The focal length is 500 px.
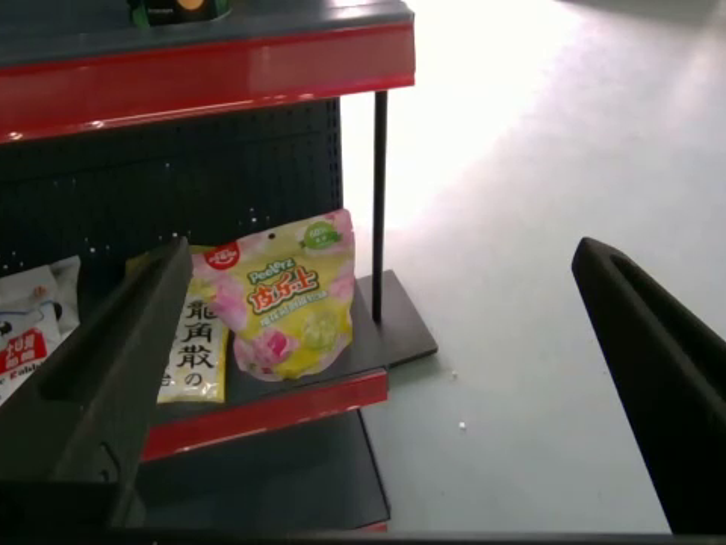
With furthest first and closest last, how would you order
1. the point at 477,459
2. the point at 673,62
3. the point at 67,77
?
the point at 673,62 → the point at 477,459 → the point at 67,77

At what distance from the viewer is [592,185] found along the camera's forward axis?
177.1cm

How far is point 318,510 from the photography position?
0.904 metres

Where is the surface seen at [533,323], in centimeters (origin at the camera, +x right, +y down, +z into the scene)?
(45.2, 13.5, 135.3)

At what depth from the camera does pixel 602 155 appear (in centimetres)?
188.9

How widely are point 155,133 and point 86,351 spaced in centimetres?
65.7

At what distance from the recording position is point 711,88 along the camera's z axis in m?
2.255

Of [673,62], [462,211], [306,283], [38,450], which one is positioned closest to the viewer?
[38,450]

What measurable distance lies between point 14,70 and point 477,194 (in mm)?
1549

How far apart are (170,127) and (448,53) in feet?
6.549

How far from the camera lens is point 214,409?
60.1 cm

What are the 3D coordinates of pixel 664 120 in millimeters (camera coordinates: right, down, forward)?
(1216, -614, 2068)

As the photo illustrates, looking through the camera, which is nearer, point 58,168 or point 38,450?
point 38,450

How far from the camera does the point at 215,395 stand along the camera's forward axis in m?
0.600

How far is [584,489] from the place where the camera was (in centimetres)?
106.7

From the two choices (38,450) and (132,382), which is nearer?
(38,450)

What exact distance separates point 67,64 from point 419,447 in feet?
3.315

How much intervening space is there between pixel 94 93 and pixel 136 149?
41.9 cm

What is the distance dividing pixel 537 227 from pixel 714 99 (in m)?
1.267

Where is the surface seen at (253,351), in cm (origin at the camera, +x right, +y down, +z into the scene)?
(-13.0, 9.4, 58.6)

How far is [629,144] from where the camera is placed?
194.3cm

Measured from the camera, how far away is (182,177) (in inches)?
28.30

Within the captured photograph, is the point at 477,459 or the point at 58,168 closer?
the point at 58,168
